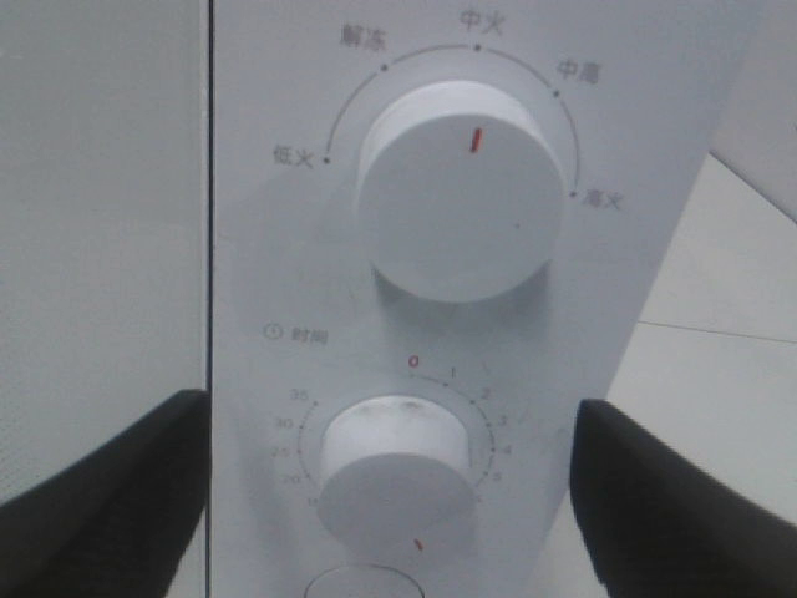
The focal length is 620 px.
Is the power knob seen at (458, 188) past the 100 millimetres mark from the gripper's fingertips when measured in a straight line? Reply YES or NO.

NO

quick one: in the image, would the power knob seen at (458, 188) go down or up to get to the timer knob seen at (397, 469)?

down

